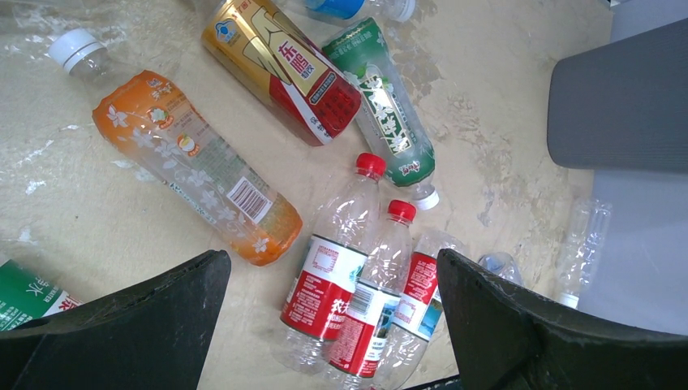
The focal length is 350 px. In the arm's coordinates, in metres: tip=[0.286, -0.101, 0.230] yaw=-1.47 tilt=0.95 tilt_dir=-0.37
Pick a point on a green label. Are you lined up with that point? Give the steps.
Green label: pixel (32, 300)
Where the gripper would land, going straight down: (232, 222)
Offset right in the picture: about -0.125 m
Offset up in the picture: about -0.046 m
Picture right, in the arm's axes = (cos(yaw), sin(yaw)) = (cos(-1.47), sin(-1.47)) = (0.101, -0.995)
Picture up, in the arm's axes = (-sin(yaw), cos(yaw)) = (0.995, 0.101)
Move = offset right * picture right + offset up * picture up = -0.125 * (0.101, -0.995) + (-0.046) * (0.995, 0.101) = (-0.058, 0.120) m
Goal = tip + move = (0.286, -0.101) + (-0.058, 0.120) = (0.228, 0.019) m
Distance to move = sqrt((-0.058)^2 + 0.120^2) = 0.133 m
Lined up (within 0.02 m)? 0.133 >= 0.02, so no
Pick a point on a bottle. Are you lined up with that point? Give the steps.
Bottle: pixel (147, 118)
Where the gripper would land, going straight down: (232, 222)
Offset right in the picture: about -0.060 m
Offset up in the picture: about 0.076 m
Picture right, in the arm's axes = (cos(yaw), sin(yaw)) = (cos(-1.47), sin(-1.47)) = (0.101, -0.995)
Picture up, in the arm's axes = (-sin(yaw), cos(yaw)) = (0.995, 0.101)
Move = offset right * picture right + offset up * picture up = -0.060 * (0.101, -0.995) + 0.076 * (0.995, 0.101) = (0.070, 0.067) m
Goal = tip + move = (0.286, -0.101) + (0.070, 0.067) = (0.356, -0.034) m
Distance to move = sqrt(0.070^2 + 0.067^2) = 0.097 m
Lined up (within 0.02 m)? 0.097 >= 0.02, so no
